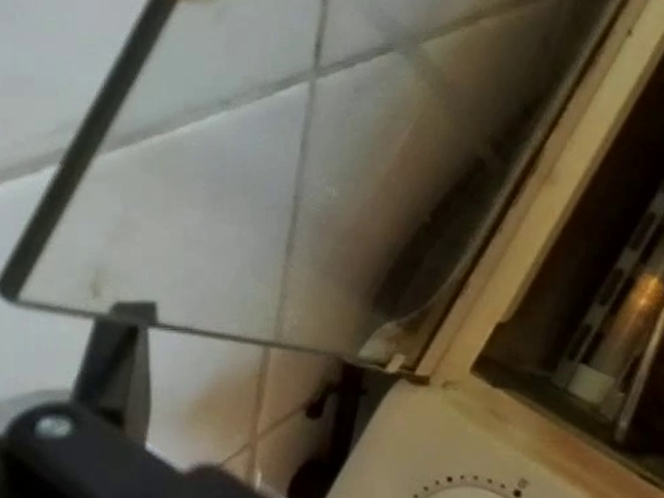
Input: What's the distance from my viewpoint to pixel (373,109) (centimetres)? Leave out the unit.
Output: 23.2
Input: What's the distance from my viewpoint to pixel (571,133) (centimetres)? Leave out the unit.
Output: 26.3
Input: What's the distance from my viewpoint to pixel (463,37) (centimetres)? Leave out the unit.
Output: 25.0
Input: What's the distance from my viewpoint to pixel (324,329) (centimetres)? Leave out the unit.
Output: 26.4
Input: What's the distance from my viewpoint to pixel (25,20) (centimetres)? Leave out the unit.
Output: 14.4
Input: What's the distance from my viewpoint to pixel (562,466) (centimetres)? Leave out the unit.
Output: 24.6
